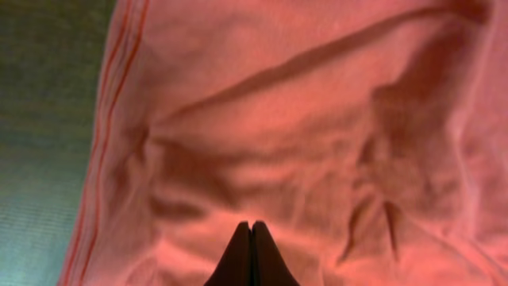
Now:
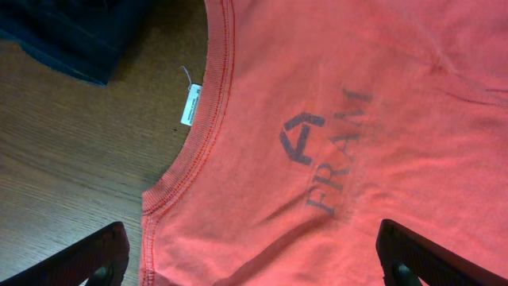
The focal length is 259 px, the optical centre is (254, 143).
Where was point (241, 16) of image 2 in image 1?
out of view
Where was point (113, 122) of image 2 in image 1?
out of view
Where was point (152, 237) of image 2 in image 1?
out of view
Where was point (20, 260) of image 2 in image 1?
out of view
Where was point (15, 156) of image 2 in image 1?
out of view
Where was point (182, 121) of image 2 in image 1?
out of view
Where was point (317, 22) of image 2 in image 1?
out of view
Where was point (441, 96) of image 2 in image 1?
out of view
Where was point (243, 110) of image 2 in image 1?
out of view
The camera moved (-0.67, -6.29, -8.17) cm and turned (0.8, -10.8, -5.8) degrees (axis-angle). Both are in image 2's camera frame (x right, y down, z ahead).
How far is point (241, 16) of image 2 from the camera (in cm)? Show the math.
In image 1: out of view, so can't triangulate
Depth by eye ≈ 19.6 cm
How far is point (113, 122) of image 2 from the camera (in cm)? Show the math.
In image 1: out of view, so can't triangulate
Depth by eye ≈ 20.9 cm
